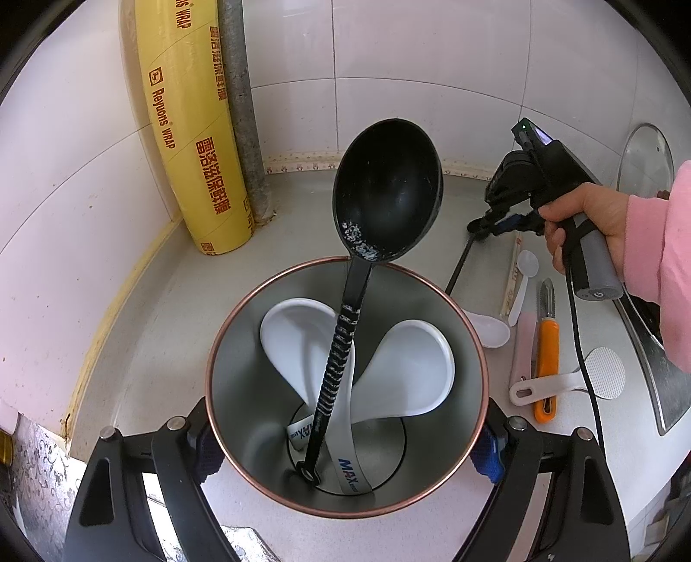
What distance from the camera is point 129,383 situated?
0.641ft

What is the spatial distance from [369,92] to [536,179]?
269mm

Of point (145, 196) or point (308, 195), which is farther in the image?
point (308, 195)

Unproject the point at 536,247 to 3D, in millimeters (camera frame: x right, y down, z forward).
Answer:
(296, -76, 329)

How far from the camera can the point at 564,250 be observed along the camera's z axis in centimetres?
15.6

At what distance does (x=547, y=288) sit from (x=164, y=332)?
46.0cm

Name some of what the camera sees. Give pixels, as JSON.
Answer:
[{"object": "copper-rimmed steel utensil pot", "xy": [436, 488]}, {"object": "steel cup", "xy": [241, 360]}]

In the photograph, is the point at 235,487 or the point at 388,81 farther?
the point at 388,81

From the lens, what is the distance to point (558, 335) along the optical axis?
0.216m

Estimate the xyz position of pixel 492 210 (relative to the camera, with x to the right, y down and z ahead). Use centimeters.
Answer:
(17.8, -10.4, 27.3)

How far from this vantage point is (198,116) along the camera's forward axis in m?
0.190

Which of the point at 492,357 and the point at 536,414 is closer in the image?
the point at 536,414

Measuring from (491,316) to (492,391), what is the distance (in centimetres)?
8.5

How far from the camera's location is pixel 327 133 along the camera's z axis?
36.0 cm

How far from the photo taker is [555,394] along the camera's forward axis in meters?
0.166

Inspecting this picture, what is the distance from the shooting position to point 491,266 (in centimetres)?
30.0

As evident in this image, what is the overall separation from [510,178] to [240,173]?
30.3 cm

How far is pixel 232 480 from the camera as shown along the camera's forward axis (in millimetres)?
154
